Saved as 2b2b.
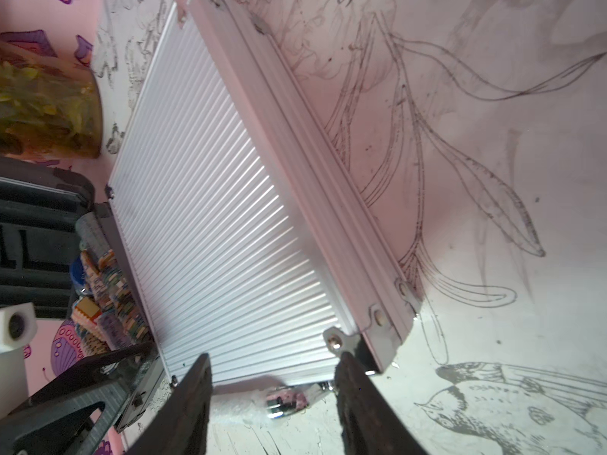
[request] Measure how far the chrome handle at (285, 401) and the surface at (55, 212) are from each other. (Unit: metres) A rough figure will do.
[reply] 0.43 meters
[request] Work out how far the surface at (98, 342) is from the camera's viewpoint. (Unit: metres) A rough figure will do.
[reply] 0.39 meters
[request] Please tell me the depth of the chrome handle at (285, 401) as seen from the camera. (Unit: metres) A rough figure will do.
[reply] 0.13 meters
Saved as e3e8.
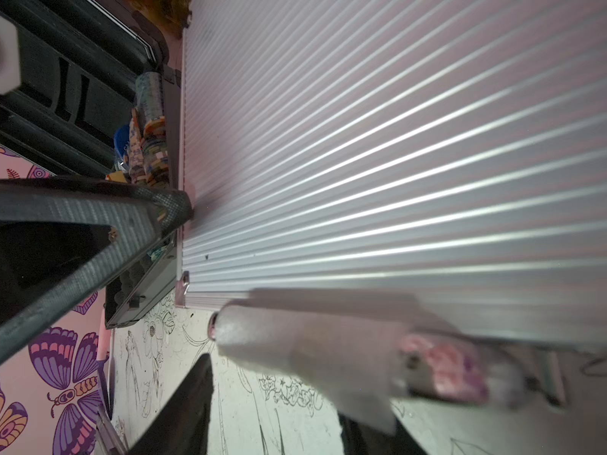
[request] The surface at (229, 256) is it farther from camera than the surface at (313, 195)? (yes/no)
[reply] Yes
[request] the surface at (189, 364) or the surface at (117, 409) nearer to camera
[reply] The surface at (189, 364)
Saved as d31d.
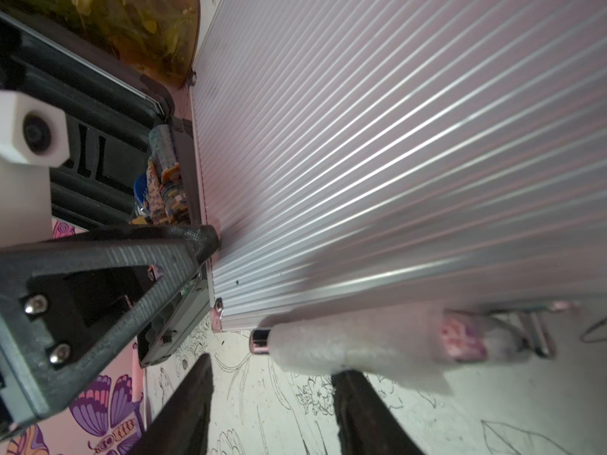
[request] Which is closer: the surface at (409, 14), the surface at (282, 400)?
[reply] The surface at (409, 14)
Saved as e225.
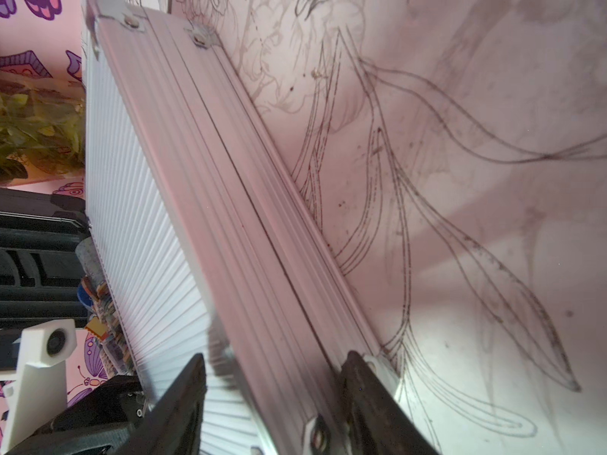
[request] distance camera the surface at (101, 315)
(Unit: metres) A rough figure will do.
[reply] 0.32 meters
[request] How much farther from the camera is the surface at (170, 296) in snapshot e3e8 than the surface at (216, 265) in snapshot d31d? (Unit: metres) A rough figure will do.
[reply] 0.15 meters
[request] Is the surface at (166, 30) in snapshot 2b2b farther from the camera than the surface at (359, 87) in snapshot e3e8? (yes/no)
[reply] Yes
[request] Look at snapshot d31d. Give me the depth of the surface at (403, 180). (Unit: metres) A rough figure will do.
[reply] 0.08 meters
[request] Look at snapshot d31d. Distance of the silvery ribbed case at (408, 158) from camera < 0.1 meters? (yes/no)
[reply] Yes
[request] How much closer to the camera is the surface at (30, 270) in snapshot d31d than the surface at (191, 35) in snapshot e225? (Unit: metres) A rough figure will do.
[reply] 0.04 meters
